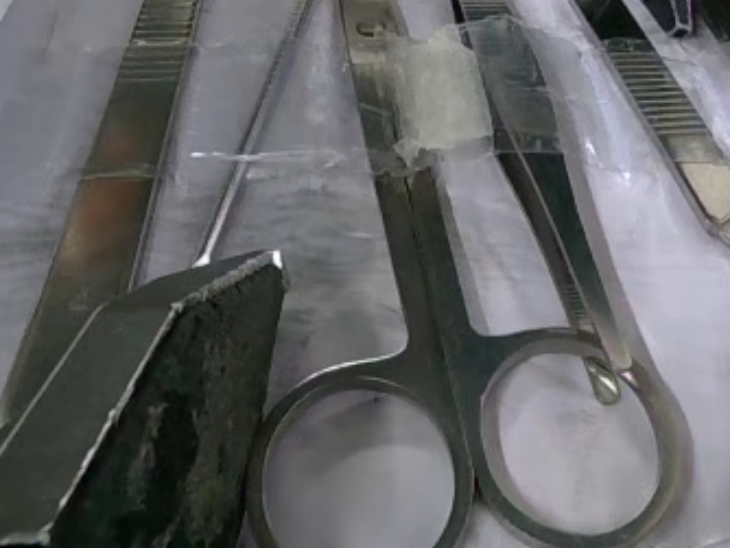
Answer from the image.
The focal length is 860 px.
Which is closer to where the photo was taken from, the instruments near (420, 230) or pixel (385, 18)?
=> the instruments near (420, 230)
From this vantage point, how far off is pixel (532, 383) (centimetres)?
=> 9.9 centimetres
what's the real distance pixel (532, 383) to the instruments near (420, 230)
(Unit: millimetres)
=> 27 millimetres
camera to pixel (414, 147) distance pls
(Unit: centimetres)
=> 12.3 centimetres
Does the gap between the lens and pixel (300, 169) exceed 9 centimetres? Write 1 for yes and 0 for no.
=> 1
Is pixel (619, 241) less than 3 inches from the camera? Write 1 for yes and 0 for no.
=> 0
